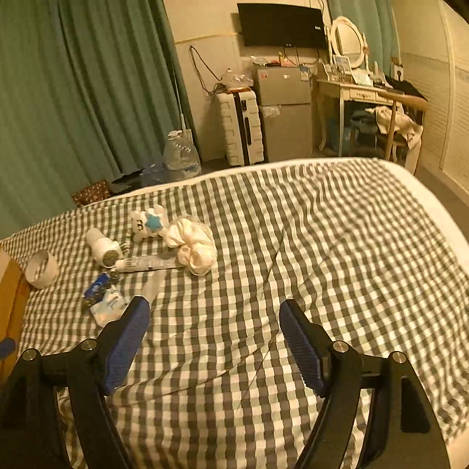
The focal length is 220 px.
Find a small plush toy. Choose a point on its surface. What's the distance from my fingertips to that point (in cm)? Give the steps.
Where the fingertips would meet: pixel (216, 303), depth ≈ 12.9 cm
Small plush toy: pixel (148, 223), depth ≈ 32.7 cm
Forward = object depth − fingertip depth = 32.7 − 12.9 = 19.8 cm
Right of the fingertips ≈ -10.2 cm
Down from the fingertips ≈ -6.5 cm
Straight-line distance = √(forward² + right² + down²) = √(19.8² + (-10.2)² + (-6.5)²) = 23.2 cm
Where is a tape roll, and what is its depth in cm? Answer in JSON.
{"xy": [49, 274], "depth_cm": 33.1}
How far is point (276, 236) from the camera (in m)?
0.296
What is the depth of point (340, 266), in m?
0.242
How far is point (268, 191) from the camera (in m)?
0.344
